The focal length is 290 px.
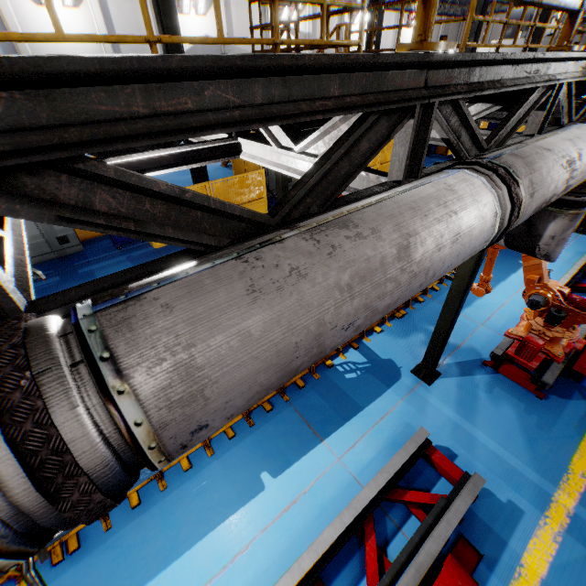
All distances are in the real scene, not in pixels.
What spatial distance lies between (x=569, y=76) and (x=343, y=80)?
2.79 metres

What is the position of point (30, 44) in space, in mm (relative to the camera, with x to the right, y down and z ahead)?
(-14066, -13330, 15711)

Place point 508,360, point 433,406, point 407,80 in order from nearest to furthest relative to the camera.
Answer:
point 407,80, point 433,406, point 508,360

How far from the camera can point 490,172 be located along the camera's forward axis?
150 cm

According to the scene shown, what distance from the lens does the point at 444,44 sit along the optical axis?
1402mm

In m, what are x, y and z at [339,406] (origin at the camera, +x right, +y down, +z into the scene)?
(0.71, 1.74, 4.52)

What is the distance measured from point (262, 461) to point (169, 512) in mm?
1196

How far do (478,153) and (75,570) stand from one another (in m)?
5.53

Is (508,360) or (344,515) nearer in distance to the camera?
(344,515)

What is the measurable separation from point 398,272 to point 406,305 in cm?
570

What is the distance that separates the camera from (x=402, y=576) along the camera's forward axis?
2.73 metres

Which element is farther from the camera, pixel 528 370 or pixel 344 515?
pixel 528 370

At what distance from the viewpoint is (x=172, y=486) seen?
12.1ft

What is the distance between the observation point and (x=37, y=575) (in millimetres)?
1395

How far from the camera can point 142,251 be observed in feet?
27.9

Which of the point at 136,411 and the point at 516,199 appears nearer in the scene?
the point at 136,411

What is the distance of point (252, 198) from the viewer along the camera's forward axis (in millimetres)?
9859

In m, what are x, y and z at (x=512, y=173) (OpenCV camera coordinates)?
(1.17, -0.64, 1.57)

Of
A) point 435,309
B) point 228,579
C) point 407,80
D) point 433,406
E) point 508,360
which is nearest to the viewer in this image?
point 407,80

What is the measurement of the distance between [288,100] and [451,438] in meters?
4.64

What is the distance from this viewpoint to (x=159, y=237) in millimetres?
1011

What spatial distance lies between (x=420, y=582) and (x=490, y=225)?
11.9 feet

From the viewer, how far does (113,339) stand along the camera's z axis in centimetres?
64
